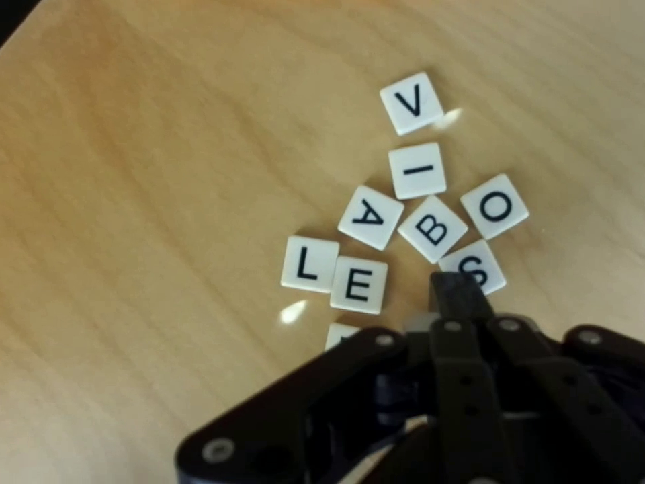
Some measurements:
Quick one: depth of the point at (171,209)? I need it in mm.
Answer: 190 millimeters or so.
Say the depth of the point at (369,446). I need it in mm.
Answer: Approximately 116 millimeters.
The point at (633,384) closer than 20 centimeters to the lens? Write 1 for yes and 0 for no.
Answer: 1
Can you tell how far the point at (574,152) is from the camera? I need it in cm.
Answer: Roughly 17.6 centimeters.
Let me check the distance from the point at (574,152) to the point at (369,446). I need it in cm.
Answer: It's about 13.0 centimeters.
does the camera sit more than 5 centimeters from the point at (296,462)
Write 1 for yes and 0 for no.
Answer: 1
